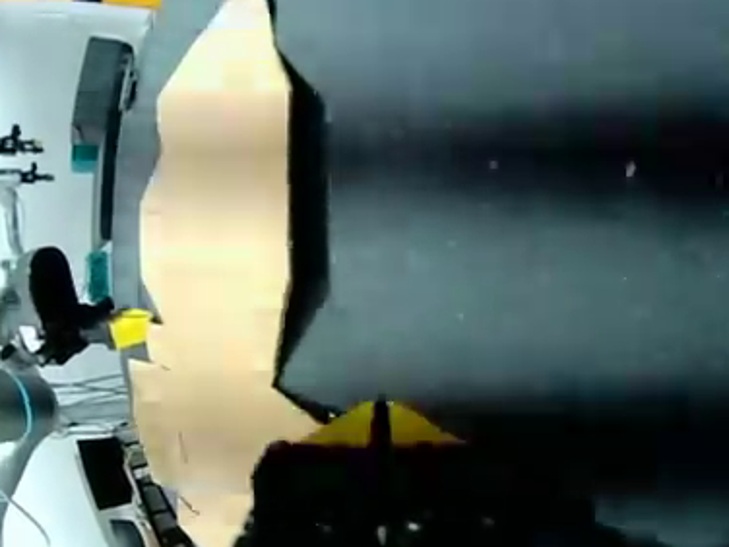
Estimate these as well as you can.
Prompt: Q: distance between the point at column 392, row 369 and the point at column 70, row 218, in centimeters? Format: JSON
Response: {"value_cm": 314.8}

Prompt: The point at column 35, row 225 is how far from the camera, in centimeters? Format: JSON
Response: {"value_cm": 220.0}

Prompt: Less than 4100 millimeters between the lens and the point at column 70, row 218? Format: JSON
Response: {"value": true}

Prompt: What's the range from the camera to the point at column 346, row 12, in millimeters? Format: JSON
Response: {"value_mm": 112}

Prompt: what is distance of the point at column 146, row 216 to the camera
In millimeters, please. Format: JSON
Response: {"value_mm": 321}

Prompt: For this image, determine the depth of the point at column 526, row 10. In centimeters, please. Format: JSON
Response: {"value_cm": 6.7}

